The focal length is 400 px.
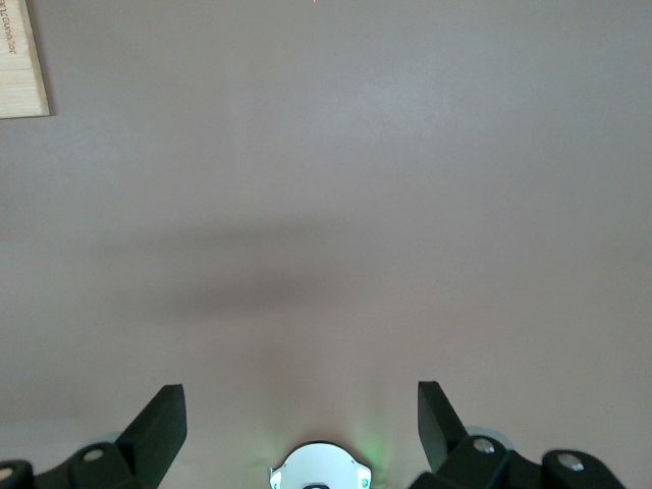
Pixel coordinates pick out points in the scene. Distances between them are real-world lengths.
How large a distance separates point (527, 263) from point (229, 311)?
1.631 feet

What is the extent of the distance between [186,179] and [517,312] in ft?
1.902

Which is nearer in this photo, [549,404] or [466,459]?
[466,459]

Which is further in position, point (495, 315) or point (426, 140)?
point (495, 315)

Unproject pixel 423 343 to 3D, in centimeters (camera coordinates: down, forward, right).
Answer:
(16.7, 67.5, 16.2)

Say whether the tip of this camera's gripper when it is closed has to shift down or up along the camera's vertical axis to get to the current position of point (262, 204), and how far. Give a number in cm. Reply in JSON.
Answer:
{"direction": "up", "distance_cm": 12.5}

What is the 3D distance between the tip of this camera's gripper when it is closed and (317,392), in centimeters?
57.4

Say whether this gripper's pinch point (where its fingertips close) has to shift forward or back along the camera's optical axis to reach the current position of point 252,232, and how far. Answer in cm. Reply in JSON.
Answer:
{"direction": "forward", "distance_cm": 46.8}

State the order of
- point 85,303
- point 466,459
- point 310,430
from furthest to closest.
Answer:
point 310,430
point 85,303
point 466,459

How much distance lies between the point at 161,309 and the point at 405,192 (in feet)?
1.474

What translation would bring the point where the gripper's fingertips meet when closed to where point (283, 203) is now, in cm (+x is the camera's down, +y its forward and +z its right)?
(-12.7, 45.6, -6.0)

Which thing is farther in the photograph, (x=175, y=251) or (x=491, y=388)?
(x=491, y=388)

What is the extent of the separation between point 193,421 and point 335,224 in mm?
450

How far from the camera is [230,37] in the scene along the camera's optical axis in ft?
1.845

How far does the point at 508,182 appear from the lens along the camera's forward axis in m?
0.607

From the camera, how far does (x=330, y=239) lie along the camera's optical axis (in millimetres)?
633

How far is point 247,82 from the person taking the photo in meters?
0.577

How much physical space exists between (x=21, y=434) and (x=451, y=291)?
2.711 feet

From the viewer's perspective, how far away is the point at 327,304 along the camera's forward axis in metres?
0.659

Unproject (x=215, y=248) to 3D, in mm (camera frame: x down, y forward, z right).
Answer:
(3, 638, -183)

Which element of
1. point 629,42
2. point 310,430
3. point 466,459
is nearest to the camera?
point 466,459

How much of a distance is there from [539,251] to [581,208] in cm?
9.0

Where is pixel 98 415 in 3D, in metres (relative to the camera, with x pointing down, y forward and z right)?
(0.311, 0.718, -0.424)

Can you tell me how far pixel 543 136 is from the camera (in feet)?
1.933

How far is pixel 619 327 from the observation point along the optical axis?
0.662m

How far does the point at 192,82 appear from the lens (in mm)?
578

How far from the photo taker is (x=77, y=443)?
0.733 meters
